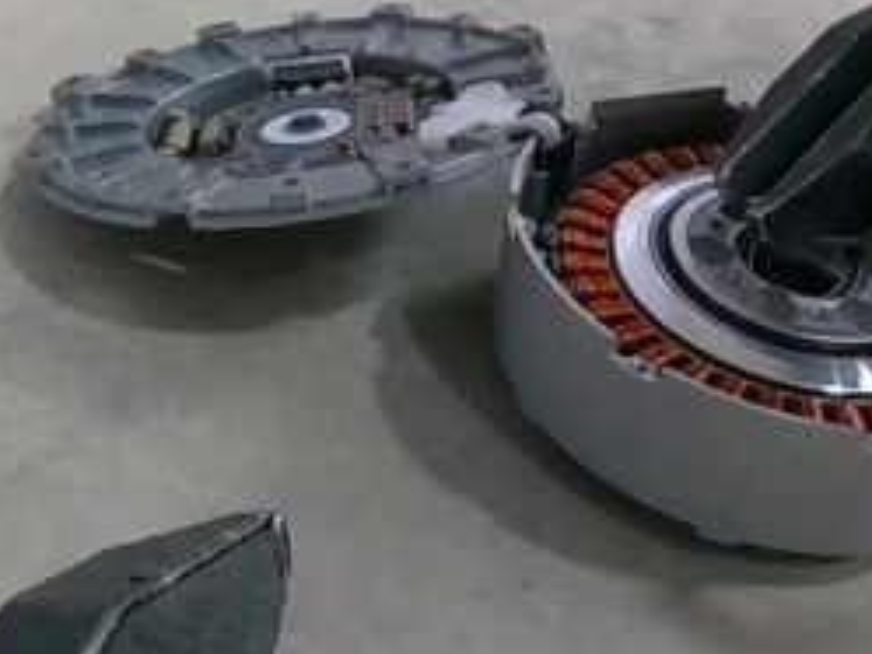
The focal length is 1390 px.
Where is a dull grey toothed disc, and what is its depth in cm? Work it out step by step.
Position in the image: (278, 124)
Edge pixels: (25, 153), (556, 86)
Size in pixels = sqrt((556 - 25)^2 + (153 - 86)^2) = 535 px
True size: about 8.7 cm
Depth = focal length * true size / size in pixels = 1390 * 8.7 / 535 = 22.6 cm
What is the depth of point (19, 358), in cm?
19.9
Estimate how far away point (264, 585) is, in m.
0.103
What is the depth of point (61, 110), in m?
0.237
